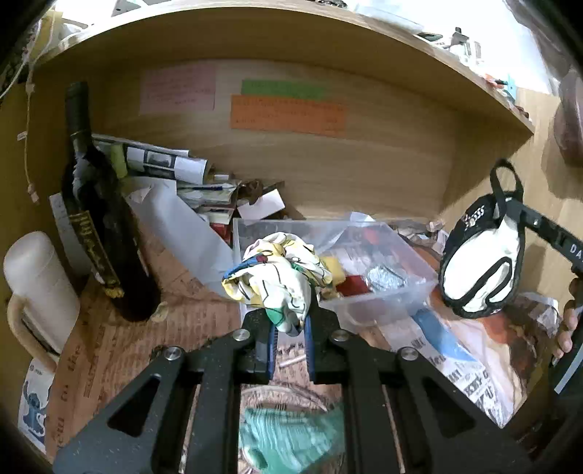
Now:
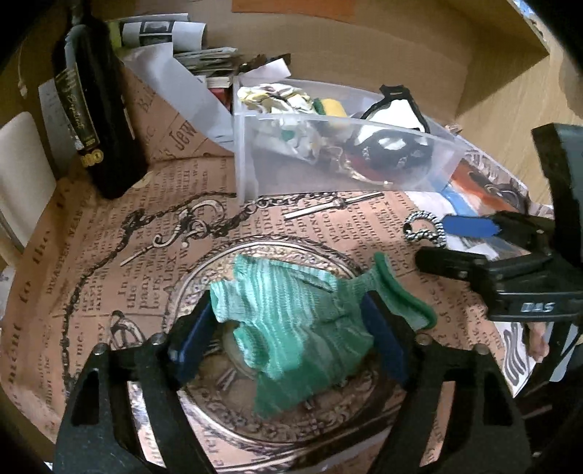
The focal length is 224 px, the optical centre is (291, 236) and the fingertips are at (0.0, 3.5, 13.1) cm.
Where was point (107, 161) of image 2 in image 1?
[127, 295]
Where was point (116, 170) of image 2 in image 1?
[135, 303]
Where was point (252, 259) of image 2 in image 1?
[254, 411]
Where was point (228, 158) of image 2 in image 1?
[232, 303]
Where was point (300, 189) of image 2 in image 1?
[291, 341]
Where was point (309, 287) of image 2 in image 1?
[289, 428]
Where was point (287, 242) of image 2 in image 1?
[281, 387]
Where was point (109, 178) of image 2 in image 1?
[129, 307]
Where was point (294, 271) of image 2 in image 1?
[282, 417]
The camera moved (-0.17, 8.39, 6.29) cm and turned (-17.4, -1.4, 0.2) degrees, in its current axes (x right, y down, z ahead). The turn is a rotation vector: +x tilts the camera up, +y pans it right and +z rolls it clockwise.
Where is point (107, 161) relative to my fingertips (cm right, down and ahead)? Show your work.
Same point in image 1: (127, 295)
Lens distortion: too large to triangulate
Estimated depth ~ 16.4 cm
Right of the camera ~ -19.1 cm
Down from the camera ~ -7.7 cm
From the fingertips = (right, down, depth) - fingertips = (-19.1, -7.7, 16.4) - (0.0, 3.5, 13.1) = (-19.1, -11.2, 3.3) cm
If I closed now, would that point be between the fingertips? no
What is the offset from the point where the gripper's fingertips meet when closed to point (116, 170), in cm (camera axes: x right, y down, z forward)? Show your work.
Same point in image 1: (135, 303)
Lens distortion: too large to triangulate
Estimated depth ~ 17.6 cm
Right of the camera ~ -18.7 cm
Down from the camera ~ -6.9 cm
From the fingertips = (right, down, depth) - fingertips = (-18.7, -6.9, 17.6) - (0.0, 3.5, 13.1) = (-18.7, -10.4, 4.5) cm
If I closed now, would that point be between the fingertips? no
